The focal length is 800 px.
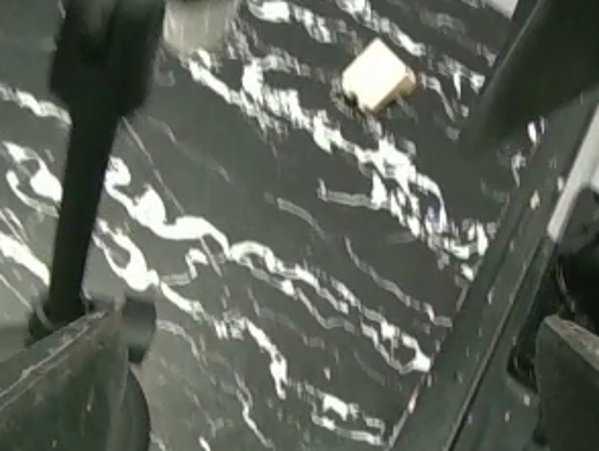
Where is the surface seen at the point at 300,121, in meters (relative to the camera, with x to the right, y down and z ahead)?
(0.001, -0.074, 0.577)

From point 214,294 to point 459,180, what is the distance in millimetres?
221

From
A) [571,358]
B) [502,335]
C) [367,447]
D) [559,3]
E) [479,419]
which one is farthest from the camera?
[502,335]

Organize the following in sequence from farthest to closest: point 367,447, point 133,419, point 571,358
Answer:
point 367,447
point 133,419
point 571,358

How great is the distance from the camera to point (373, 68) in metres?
0.60

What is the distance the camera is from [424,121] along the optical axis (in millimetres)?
620

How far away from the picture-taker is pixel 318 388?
469mm

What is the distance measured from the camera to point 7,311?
434 mm

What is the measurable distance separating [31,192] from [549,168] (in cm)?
39.9

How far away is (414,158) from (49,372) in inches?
19.73

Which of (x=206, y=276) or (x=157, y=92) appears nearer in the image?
(x=206, y=276)

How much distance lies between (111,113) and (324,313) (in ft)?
1.06

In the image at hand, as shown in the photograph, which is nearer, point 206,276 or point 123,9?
point 123,9

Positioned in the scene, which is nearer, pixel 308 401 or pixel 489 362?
pixel 308 401

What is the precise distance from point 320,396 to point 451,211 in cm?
18.6

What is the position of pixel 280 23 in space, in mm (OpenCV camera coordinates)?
(-15, -157, 627)

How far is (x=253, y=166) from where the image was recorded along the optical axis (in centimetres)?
54.2

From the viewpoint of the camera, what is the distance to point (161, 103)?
54.6cm

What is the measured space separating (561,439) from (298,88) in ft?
1.59

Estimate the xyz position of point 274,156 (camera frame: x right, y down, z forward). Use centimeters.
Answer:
(-1.7, -4.7, 55.2)

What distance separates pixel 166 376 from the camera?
0.44 metres

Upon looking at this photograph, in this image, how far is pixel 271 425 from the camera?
1.468 feet

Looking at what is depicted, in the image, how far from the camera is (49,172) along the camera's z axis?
0.49m
